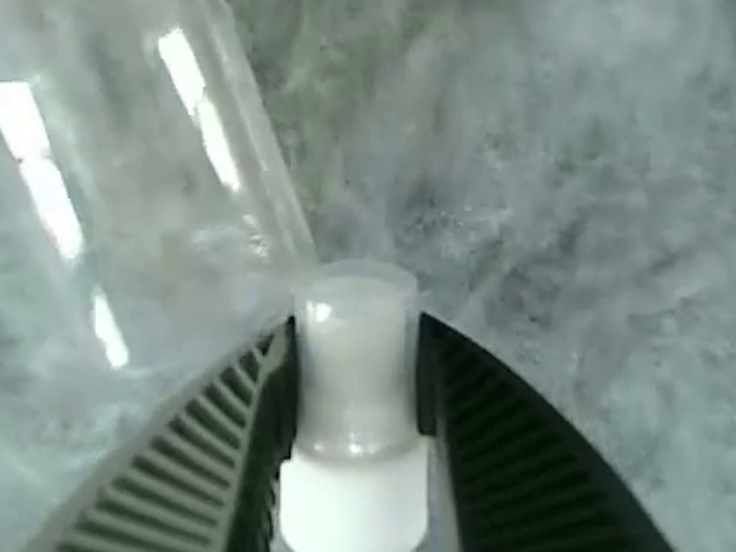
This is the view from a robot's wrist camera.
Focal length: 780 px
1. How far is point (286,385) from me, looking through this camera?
4.7 inches
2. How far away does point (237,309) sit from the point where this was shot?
5.8 inches
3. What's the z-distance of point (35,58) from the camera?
5.3 inches
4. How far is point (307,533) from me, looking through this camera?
5.2 inches
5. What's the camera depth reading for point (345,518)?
5.1 inches
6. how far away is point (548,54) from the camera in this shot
5.0 inches
